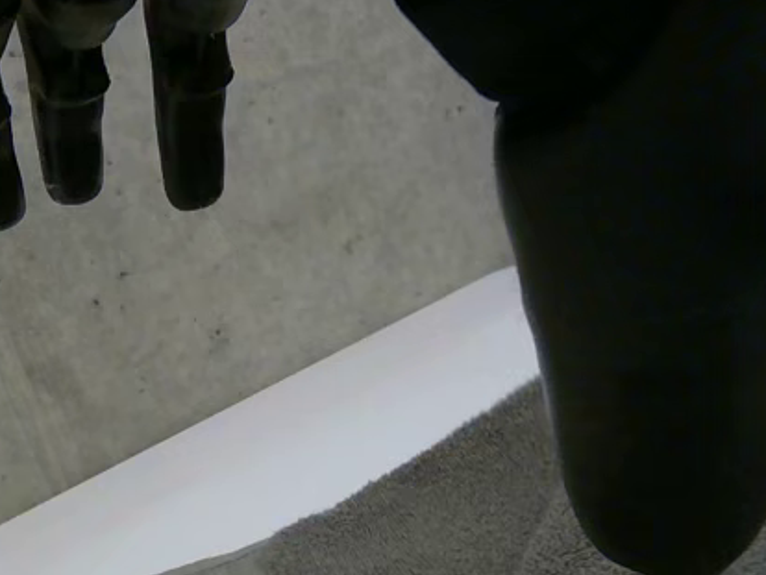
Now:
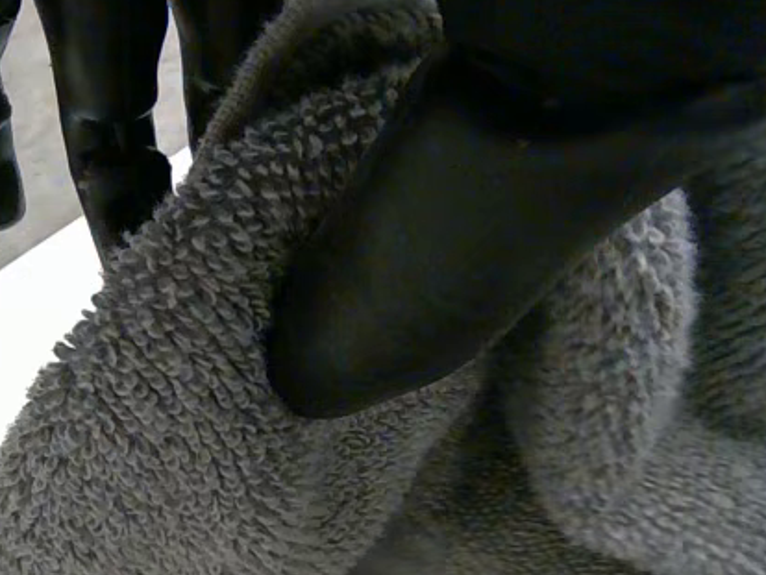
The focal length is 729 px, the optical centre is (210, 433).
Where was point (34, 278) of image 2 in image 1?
[122, 490]
